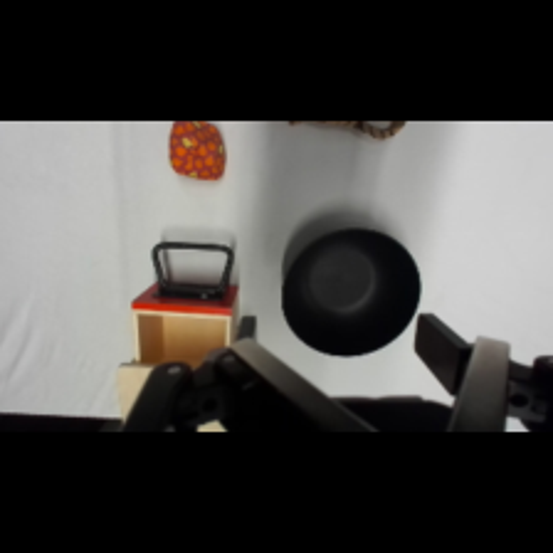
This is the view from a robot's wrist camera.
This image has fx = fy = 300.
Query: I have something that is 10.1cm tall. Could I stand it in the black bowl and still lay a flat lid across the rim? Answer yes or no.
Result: no
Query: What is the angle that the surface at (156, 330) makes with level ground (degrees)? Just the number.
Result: 88
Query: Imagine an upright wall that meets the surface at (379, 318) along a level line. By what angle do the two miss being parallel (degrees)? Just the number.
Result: 26
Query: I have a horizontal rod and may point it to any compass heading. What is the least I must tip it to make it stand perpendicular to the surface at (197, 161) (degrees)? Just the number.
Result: 66
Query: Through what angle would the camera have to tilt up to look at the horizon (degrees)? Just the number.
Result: 72
